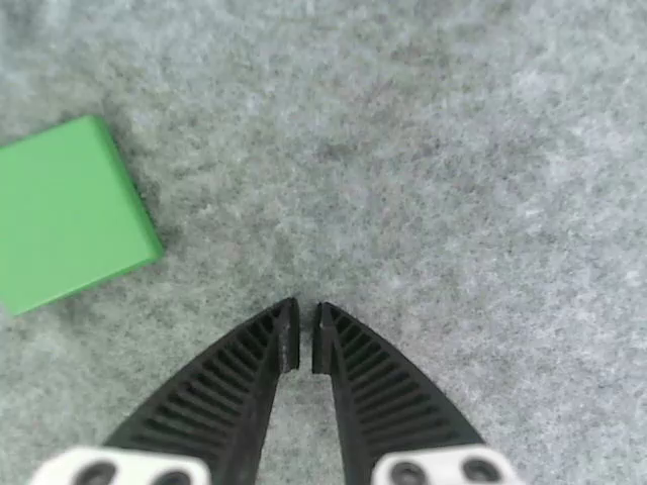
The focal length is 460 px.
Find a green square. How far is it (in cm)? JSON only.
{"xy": [67, 211], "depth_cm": 10.2}
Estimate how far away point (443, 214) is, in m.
0.12
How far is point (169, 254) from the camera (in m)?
0.12
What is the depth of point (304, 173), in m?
0.12
